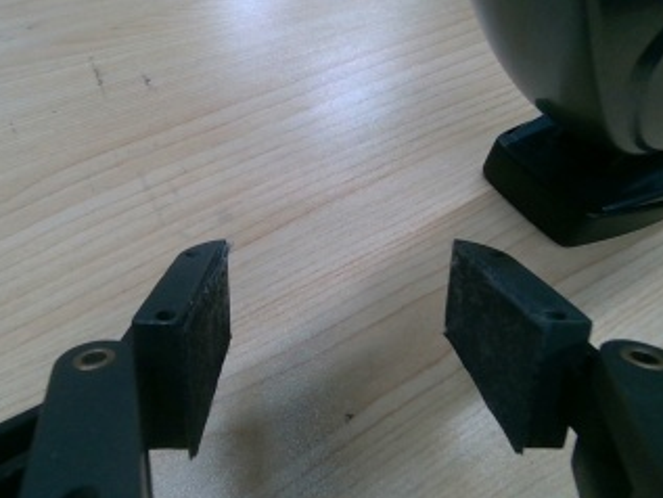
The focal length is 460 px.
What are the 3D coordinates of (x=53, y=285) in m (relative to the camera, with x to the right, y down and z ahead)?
(-0.091, 0.012, 0.142)

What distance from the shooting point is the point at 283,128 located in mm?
193

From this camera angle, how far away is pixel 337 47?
0.233 metres

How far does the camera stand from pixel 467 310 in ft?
0.314

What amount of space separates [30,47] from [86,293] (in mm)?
177

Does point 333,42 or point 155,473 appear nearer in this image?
point 155,473

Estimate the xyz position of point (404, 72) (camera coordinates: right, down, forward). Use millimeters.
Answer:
(34, -85, 220)

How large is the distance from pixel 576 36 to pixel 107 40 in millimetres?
235

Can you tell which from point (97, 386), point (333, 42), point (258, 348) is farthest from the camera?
point (333, 42)

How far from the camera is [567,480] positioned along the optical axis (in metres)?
0.113

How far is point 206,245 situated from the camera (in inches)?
3.83

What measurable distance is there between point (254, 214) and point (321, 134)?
51 mm

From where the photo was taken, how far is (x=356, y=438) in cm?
11.7

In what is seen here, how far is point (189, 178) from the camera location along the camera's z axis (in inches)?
6.81

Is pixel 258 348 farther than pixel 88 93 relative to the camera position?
No

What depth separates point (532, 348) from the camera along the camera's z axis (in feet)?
0.244

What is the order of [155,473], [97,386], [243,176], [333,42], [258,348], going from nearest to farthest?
[97,386] → [155,473] → [258,348] → [243,176] → [333,42]

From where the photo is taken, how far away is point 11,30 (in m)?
0.244

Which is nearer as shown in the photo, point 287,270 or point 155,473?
point 155,473

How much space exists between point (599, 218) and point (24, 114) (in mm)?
236

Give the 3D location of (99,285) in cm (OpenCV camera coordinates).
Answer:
(-7.6, 1.2, 14.2)

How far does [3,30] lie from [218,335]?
0.266m

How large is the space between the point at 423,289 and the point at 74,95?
7.25 inches
